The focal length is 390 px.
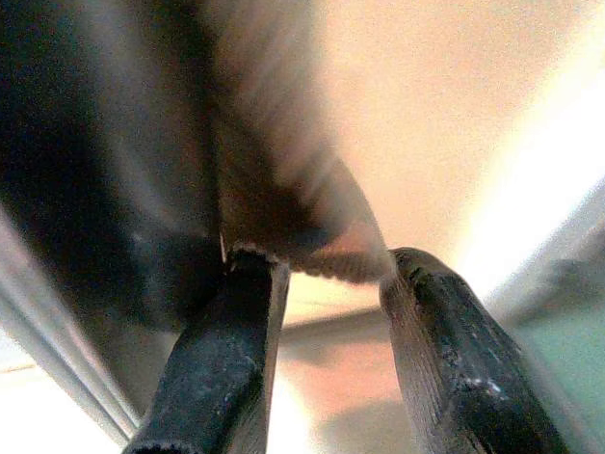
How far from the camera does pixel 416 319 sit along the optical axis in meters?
0.07

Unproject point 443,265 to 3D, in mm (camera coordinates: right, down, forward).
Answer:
(28, 8, 78)

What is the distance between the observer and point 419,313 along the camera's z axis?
0.07 meters

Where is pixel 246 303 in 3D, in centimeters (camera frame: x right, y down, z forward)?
(-1.0, 1.3, 6.6)

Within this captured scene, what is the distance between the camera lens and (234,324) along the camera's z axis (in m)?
0.06

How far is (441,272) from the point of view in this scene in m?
0.07

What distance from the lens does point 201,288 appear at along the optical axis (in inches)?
2.85

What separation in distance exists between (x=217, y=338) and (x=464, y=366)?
0.04 metres

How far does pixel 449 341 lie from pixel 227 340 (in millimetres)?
35

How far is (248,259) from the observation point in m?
0.07

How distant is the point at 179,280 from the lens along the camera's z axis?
0.07 metres

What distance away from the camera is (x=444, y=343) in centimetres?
6.2

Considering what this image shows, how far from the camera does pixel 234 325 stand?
63 millimetres

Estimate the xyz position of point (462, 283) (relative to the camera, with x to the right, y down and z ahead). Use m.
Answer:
(0.030, 0.010, 0.071)

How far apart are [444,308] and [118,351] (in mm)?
64
